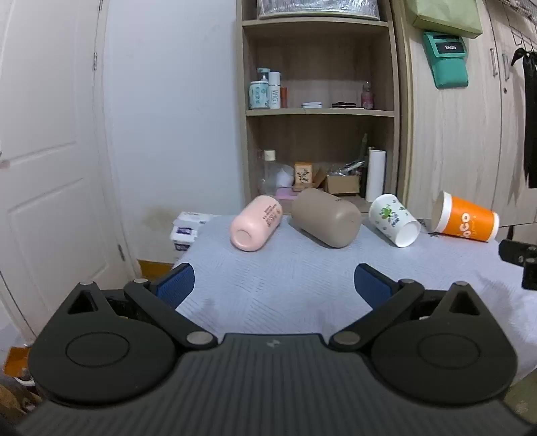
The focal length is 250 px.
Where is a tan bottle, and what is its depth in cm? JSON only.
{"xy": [331, 218], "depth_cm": 36.3}
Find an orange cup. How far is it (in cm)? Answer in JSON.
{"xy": [455, 217], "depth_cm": 35.8}
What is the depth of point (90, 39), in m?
0.82
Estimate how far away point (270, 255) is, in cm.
37.7
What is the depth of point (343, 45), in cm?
82.1
